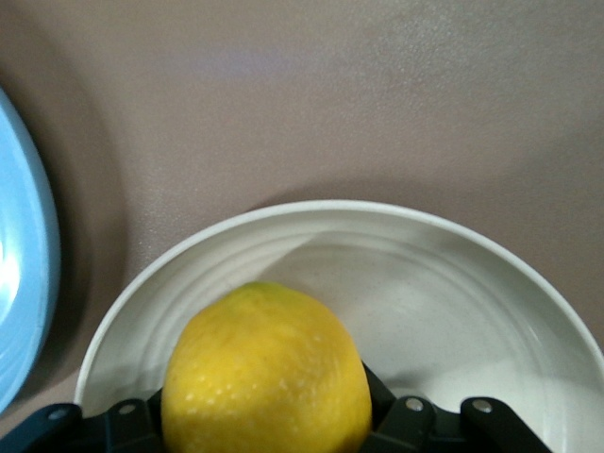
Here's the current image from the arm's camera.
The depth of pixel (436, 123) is 12.9cm.
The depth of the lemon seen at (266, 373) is 9.6cm.
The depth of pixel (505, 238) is 13.5cm.
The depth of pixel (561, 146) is 12.7cm.
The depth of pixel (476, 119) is 12.8cm.
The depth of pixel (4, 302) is 14.5cm.
